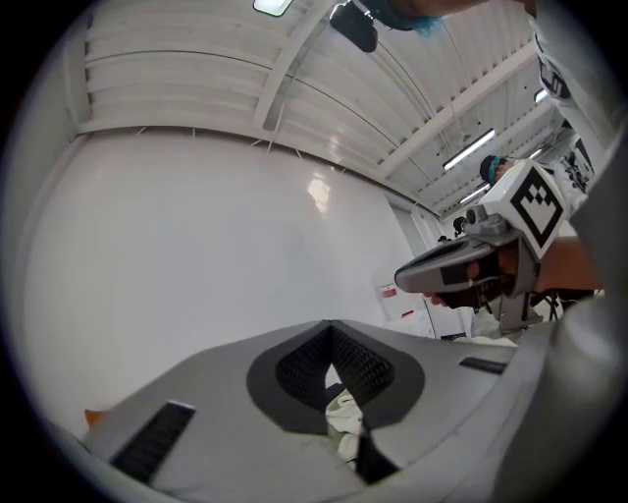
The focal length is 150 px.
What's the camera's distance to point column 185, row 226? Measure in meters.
Approximately 0.693 m.
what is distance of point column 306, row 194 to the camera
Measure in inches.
Approximately 53.2 in.
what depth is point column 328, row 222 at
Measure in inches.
Approximately 53.1 in.
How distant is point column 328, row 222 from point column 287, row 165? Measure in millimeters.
Approximately 737 mm.
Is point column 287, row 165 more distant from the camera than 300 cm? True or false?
False.
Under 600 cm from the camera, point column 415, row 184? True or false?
True.
